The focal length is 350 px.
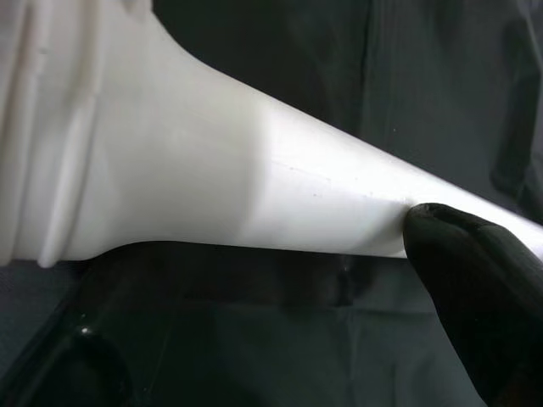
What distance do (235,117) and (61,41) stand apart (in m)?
0.03

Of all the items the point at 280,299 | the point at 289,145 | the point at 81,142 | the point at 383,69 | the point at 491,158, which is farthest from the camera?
the point at 491,158

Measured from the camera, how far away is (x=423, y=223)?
0.08 metres

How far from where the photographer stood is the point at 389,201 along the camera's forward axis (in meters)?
0.10

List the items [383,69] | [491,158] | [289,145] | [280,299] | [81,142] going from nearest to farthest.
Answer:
[81,142] < [289,145] < [280,299] < [383,69] < [491,158]

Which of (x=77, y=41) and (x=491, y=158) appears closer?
(x=77, y=41)

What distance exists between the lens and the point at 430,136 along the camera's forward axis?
0.20 m

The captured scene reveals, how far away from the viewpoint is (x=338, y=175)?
0.09 m

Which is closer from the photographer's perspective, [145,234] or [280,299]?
[145,234]

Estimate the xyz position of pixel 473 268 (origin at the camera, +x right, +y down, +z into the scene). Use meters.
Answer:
(0.039, 0.013, 0.068)

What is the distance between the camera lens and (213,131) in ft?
0.21

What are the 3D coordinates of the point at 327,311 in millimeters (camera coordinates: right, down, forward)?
(20, 43, 136)

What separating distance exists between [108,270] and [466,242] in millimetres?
74

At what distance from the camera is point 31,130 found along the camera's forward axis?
5.5 centimetres

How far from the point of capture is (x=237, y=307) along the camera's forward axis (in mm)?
108

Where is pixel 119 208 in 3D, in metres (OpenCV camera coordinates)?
(-0.028, 0.001, 0.061)

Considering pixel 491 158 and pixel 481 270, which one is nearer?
pixel 481 270

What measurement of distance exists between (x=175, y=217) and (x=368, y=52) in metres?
0.15

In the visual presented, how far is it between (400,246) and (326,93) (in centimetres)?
7.7

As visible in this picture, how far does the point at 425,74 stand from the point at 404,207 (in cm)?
15.2

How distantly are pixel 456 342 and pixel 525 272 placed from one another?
0.068 feet

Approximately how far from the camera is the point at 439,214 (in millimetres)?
83

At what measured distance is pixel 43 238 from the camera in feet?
0.18
